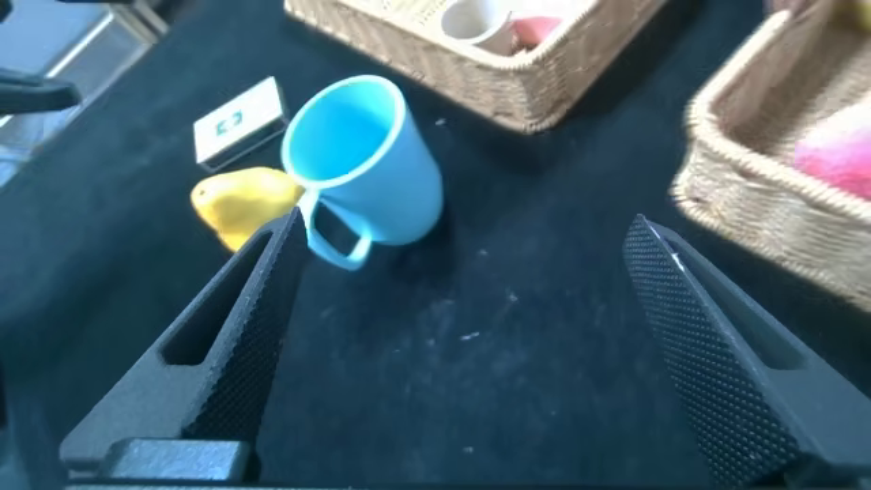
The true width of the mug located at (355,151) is 7.9 cm.
